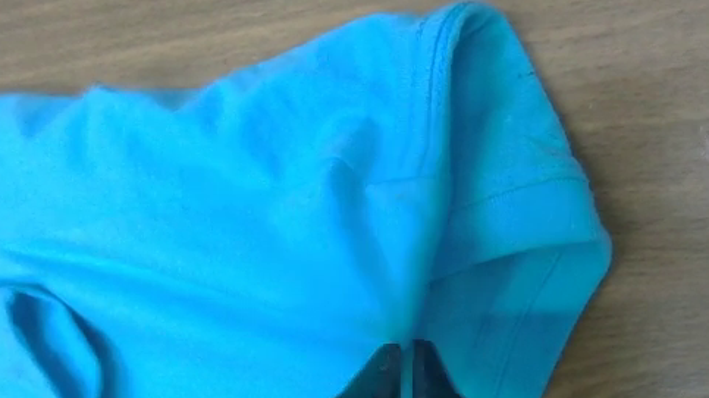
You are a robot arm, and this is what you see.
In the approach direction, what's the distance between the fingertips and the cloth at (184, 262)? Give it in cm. ~4.1 cm
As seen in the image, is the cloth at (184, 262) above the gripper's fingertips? Yes
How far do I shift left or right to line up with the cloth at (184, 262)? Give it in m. Left: 0.071 m
